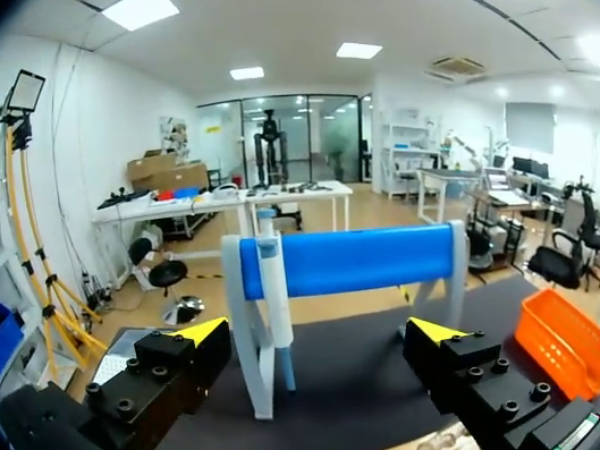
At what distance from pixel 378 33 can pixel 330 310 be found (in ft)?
10.58

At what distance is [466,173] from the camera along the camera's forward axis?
8.915 ft

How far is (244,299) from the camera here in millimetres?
255

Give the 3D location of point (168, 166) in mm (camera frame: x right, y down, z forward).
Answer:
(-1980, -893, 3161)

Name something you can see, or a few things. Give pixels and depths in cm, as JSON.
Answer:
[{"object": "white pipette", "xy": [271, 311], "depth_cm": 23.2}, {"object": "blue-barred stand", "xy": [355, 260], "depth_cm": 26.2}]

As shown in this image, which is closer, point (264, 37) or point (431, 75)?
point (264, 37)

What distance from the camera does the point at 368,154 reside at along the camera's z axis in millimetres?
5635

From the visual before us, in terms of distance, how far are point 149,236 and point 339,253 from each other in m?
2.73

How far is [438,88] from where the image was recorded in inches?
150.02

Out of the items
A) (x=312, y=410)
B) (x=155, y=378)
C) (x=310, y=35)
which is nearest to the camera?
(x=155, y=378)

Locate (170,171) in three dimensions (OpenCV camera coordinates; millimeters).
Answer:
(-1643, -682, 2693)

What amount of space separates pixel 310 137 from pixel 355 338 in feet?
18.33

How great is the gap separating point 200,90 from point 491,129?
5543 mm

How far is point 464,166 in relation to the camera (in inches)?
112.88

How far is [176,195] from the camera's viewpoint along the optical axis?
182.3 cm

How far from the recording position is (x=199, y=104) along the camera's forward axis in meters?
5.08

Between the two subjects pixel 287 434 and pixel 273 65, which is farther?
pixel 273 65

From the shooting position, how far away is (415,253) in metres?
0.26
